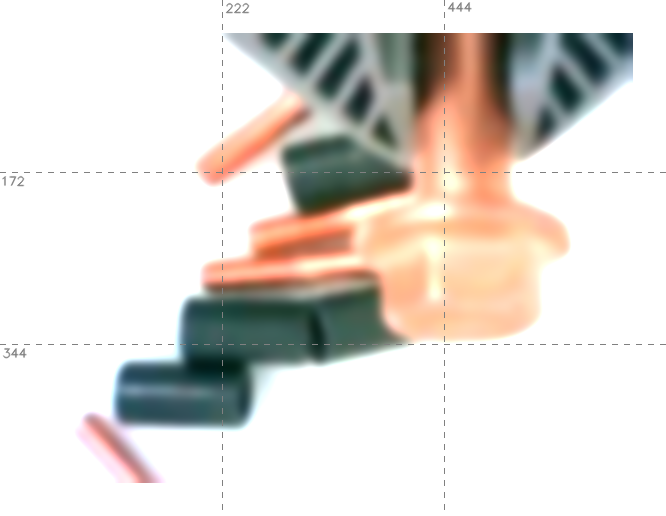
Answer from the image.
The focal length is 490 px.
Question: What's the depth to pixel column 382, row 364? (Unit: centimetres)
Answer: 29.6 cm

